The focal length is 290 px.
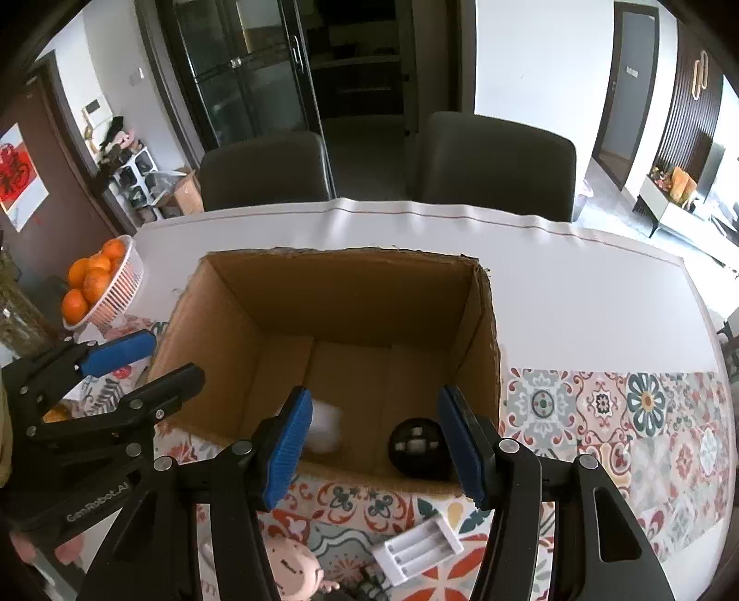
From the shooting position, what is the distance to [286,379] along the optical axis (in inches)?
11.88

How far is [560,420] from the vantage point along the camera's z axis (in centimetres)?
25.0

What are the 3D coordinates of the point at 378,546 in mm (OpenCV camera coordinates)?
(5, 206, 198)

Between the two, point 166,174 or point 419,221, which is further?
point 166,174

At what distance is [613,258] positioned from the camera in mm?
365

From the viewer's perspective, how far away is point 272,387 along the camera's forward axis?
0.299 m

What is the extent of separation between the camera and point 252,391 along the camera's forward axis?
29.9 cm

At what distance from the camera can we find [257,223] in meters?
0.492

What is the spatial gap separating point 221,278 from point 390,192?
1666 mm

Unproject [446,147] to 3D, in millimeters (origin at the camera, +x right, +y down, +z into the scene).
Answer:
(160, -375, 528)

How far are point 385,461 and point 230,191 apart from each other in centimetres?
63.4

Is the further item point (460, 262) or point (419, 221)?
point (419, 221)

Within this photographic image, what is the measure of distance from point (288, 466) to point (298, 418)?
0.065ft

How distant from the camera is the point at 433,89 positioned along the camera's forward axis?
39.48 inches

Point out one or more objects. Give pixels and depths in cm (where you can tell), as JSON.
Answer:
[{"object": "pink round toy", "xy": [296, 573]}, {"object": "white slotted holder", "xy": [416, 550], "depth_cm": 19.3}, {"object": "open cardboard box", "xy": [485, 342], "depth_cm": 16.3}, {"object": "patterned cloth", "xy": [601, 416], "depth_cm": 24.0}]

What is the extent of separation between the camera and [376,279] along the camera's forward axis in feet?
0.691

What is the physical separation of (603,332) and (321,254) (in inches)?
14.64

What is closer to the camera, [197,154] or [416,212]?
[416,212]
